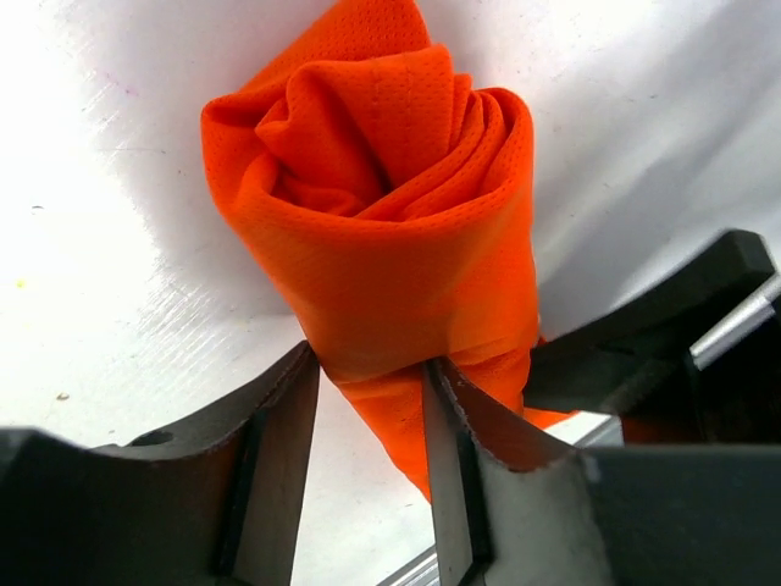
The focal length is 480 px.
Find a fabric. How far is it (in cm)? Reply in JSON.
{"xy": [370, 177], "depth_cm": 10.9}
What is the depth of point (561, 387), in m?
0.197
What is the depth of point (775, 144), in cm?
20.5
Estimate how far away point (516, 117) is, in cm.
11.0
